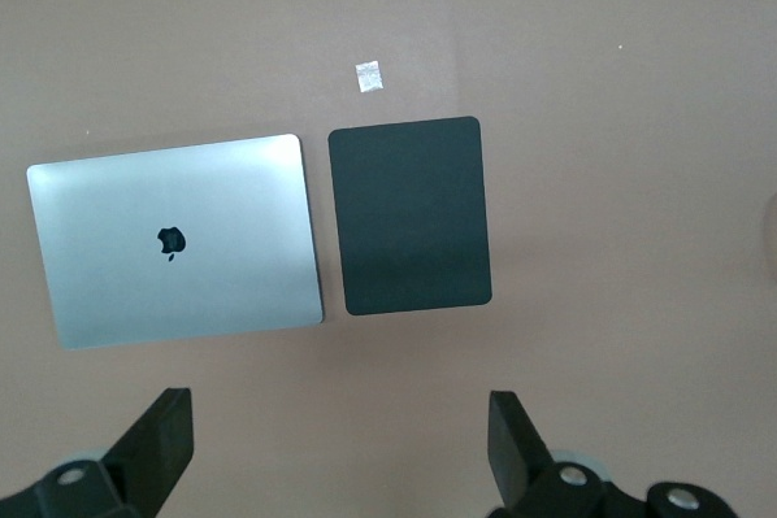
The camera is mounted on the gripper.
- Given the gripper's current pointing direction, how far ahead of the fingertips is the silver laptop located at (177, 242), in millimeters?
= 383
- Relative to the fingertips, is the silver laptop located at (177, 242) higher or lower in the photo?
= higher
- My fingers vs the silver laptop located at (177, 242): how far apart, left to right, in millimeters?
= left by 203
